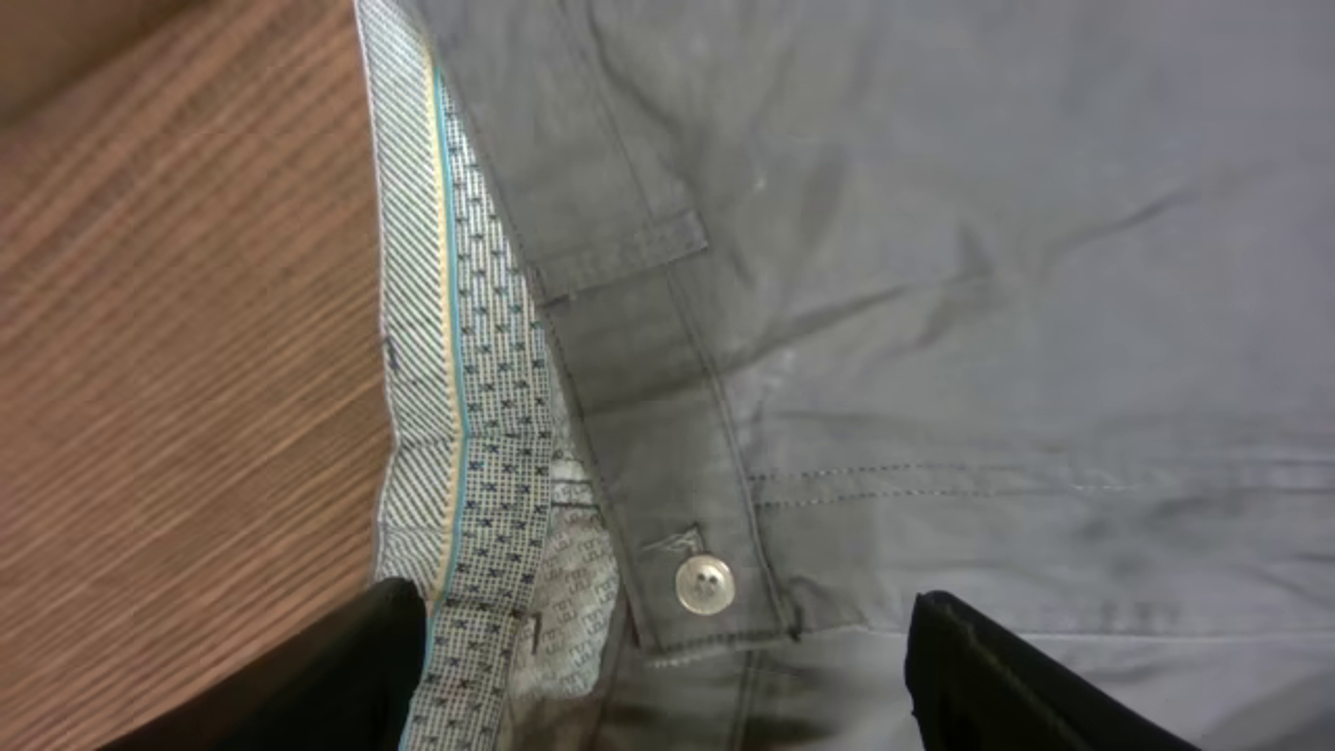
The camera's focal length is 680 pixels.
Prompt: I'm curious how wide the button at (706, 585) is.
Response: 17 millimeters

